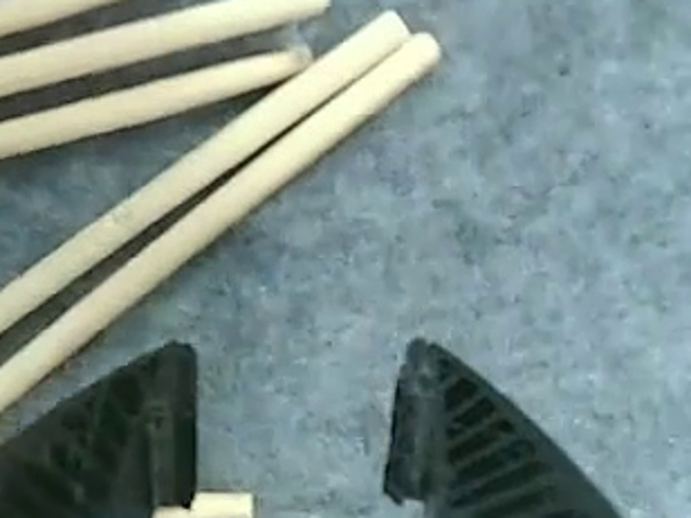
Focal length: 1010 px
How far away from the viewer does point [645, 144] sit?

Approximately 6.0 inches.

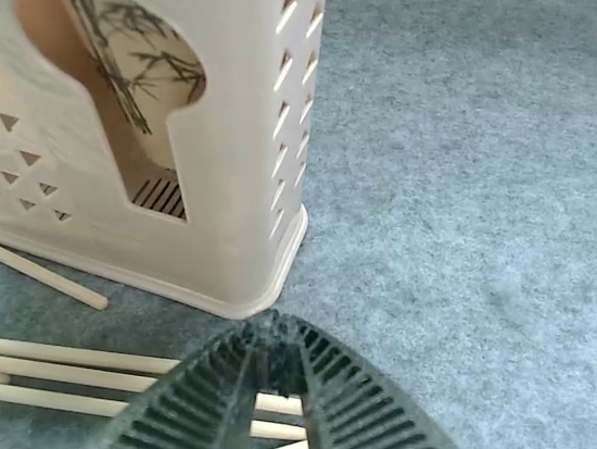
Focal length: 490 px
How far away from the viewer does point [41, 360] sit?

Approximately 7.3 inches.

